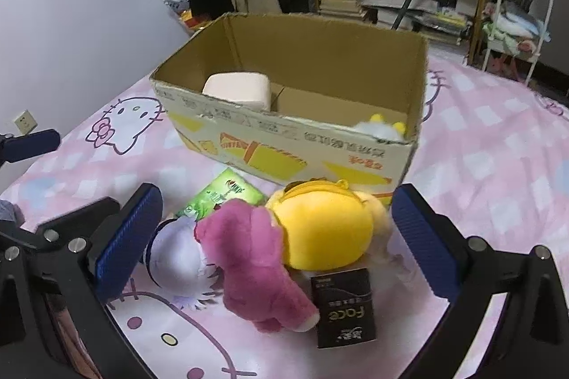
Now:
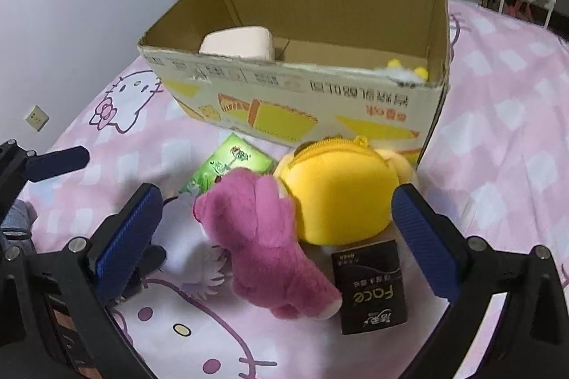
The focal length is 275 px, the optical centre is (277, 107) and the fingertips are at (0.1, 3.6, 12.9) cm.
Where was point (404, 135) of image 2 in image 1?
[379, 181]
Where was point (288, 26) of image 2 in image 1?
[285, 74]
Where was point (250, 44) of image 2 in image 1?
[250, 89]
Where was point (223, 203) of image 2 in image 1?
[222, 227]
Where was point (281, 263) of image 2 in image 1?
[269, 280]
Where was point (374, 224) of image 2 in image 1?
[349, 254]
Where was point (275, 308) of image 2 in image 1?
[259, 322]
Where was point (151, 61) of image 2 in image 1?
[161, 95]
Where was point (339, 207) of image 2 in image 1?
[320, 238]
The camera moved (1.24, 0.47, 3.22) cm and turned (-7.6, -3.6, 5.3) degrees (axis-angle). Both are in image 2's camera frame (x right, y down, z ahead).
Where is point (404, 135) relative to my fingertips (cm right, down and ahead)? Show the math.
In image 1: (379, 181)
Lens distortion: small
Without the rotation = (379, 181) rotated by (7.6, 3.6, -5.3) degrees = (401, 134)
Parallax in x = 401 - 404 = -3 px, too small to triangulate
Depth ~ 15.6 cm
Right of the camera ~ 7.9 cm
Down from the camera ~ 1.7 cm
From the fingertips = (right, down, depth) - fingertips = (7.9, 1.7, 15.6) - (0.1, 3.6, 12.9) = (7.8, -1.9, 2.7) cm
If I closed now, would that point be between the fingertips? no
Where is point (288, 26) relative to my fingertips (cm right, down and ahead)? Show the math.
In image 1: (285, 74)
Lens distortion: too large to triangulate
Depth ~ 31.7 cm
Right of the camera ~ 1.4 cm
Down from the camera ~ -9.6 cm
From the fingertips = (right, down, depth) - fingertips = (1.4, -9.6, 31.7) - (0.1, 3.6, 12.9) = (1.3, -13.2, 18.8) cm
If I closed now, would that point be between the fingertips? no
